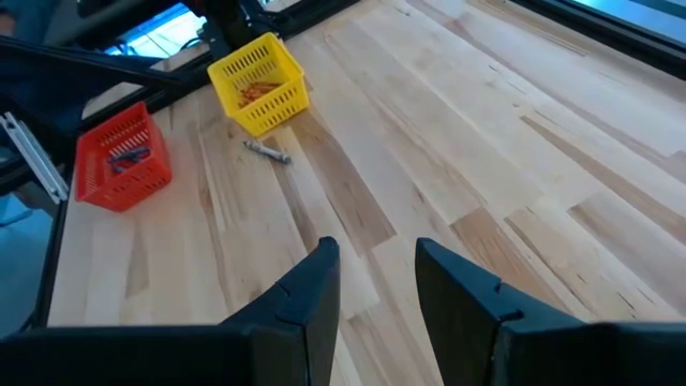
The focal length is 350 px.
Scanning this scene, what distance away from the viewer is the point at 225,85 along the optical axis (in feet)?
1.718

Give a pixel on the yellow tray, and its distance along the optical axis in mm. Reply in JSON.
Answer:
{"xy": [257, 79], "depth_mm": 556}

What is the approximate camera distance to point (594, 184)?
1.010 feet

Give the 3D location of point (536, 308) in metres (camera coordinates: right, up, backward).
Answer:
(0.035, -0.021, -0.064)

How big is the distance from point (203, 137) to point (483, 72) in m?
0.406

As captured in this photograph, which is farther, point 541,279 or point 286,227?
point 286,227

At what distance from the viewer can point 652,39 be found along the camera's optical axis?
1.190ft

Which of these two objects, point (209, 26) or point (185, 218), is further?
point (209, 26)

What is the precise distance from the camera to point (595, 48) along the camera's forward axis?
1.307 ft

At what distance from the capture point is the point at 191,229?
424 mm

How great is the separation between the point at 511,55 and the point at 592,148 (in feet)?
0.555

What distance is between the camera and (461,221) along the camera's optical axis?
1.071 feet

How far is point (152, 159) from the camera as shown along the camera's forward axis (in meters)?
0.447

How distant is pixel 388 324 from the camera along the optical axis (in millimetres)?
292

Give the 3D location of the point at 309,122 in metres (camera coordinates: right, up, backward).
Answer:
(-0.056, 0.096, -0.473)

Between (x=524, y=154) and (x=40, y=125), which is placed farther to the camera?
(x=40, y=125)

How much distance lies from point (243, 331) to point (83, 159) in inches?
23.45

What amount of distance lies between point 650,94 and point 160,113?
0.689m
